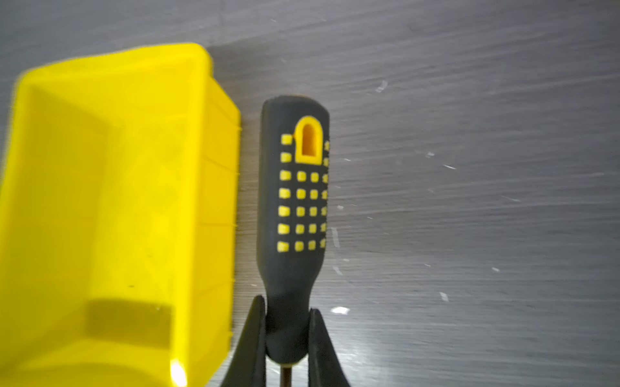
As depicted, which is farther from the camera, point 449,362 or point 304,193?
point 449,362

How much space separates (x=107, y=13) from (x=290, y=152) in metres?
0.383

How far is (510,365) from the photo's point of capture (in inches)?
6.13

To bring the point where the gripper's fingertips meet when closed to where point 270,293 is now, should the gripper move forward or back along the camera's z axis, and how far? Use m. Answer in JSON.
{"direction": "back", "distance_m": 0.020}

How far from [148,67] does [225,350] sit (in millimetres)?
223

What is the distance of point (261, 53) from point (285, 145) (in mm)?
204

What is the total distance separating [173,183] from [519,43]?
337mm

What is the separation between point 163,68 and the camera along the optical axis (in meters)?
0.166

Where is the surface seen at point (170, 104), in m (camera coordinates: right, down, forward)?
(-0.128, -0.079, 0.210)

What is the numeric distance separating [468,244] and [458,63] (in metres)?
0.146

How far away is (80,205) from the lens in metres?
0.212

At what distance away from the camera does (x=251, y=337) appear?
65 millimetres

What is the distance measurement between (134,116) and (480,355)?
36.6 centimetres

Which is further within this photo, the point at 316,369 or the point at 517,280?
the point at 517,280

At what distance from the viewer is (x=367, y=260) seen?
0.599 ft

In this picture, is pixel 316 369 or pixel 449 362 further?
pixel 449 362

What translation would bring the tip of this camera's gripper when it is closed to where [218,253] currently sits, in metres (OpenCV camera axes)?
(-0.065, -0.005, 0.076)

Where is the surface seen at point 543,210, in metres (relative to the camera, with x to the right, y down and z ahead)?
(0.183, 0.013, 0.165)

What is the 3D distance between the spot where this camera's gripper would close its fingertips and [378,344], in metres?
0.119

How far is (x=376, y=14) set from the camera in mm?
210

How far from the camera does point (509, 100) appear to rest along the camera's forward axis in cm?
17.9

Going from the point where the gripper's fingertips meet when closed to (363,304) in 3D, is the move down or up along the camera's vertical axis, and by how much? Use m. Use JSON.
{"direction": "down", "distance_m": 0.036}

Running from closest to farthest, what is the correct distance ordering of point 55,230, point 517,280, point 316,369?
point 316,369, point 517,280, point 55,230

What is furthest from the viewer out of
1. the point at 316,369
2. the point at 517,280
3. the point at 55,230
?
the point at 55,230

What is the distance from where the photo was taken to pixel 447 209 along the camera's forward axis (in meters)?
0.178

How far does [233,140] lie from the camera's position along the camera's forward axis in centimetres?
19.9

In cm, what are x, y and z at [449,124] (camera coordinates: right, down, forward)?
(12.6, -5.4, 18.5)
